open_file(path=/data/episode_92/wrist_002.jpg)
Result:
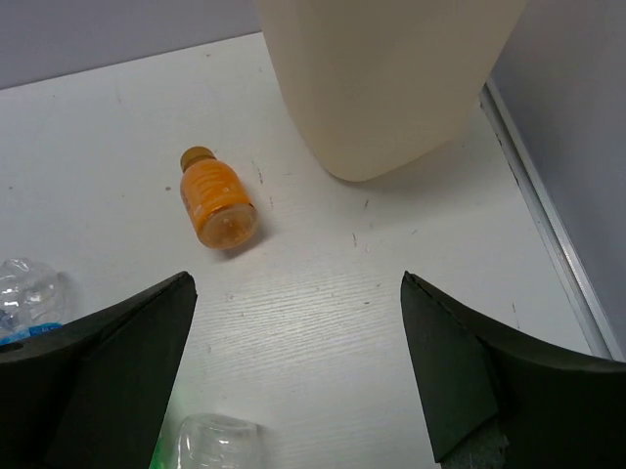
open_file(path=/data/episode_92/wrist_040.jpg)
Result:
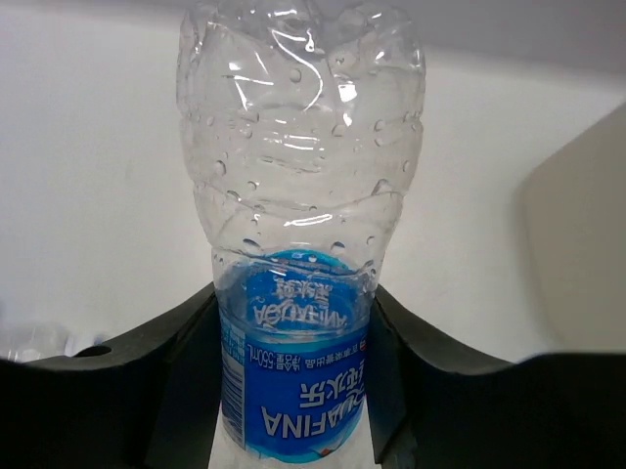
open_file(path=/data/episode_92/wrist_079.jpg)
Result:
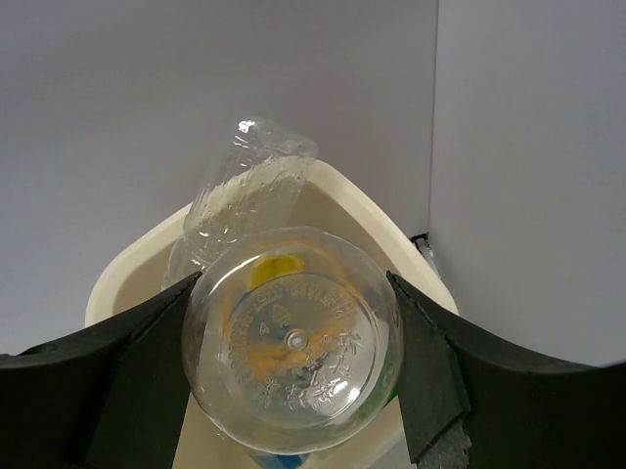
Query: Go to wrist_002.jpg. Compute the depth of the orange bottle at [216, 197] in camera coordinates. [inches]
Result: Approx. 14.1 inches.
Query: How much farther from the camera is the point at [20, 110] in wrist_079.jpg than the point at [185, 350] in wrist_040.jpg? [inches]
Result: 7.6 inches.
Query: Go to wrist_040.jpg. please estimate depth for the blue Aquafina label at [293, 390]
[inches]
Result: Approx. 3.9 inches.
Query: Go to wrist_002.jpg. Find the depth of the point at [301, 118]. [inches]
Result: Approx. 16.1 inches.
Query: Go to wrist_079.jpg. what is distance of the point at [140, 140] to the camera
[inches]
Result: Approx. 12.2 inches.
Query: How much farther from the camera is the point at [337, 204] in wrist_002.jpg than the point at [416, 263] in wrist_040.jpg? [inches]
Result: 3.3 inches.
